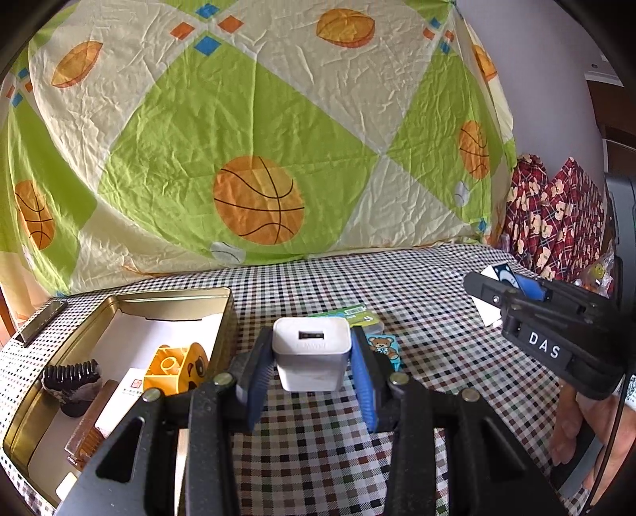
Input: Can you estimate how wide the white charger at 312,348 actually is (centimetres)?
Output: Around 3.4 centimetres.
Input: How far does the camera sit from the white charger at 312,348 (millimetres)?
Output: Around 107 millimetres.
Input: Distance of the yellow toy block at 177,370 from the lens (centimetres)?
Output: Around 13.7 centimetres.
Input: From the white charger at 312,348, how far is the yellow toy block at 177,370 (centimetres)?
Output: Around 10.1 centimetres.
